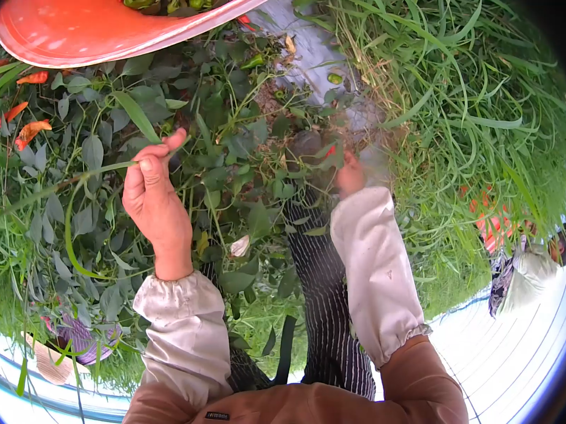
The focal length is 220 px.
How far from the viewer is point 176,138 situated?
205mm

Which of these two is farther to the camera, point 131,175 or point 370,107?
point 370,107

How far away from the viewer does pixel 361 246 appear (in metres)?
0.333

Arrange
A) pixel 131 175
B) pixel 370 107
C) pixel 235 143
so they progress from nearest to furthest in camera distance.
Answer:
pixel 131 175 < pixel 235 143 < pixel 370 107

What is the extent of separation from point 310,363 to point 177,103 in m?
0.530

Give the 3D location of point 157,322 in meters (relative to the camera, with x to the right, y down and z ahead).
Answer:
(-0.150, 0.137, 0.207)

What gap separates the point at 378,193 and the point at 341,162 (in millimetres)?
95

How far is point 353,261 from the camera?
333 millimetres

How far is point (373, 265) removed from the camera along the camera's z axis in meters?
0.308

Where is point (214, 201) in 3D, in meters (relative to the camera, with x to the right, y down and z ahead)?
(-0.133, -0.021, 0.406)

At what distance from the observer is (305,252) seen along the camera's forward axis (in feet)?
1.666

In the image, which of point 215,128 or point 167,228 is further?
point 215,128

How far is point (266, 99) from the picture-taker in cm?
46.6

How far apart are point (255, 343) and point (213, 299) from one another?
0.995 m

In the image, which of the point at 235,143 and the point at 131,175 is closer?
the point at 131,175

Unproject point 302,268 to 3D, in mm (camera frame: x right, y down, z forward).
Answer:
(47, 131, 496)

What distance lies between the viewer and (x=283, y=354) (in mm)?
370

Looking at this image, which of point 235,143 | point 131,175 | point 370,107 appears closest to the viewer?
point 131,175

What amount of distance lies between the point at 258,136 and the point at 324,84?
0.870 feet

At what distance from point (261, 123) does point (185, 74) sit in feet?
0.571

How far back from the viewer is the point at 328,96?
41.3 centimetres

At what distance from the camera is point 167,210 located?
208 mm

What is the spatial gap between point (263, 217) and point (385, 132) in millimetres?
463
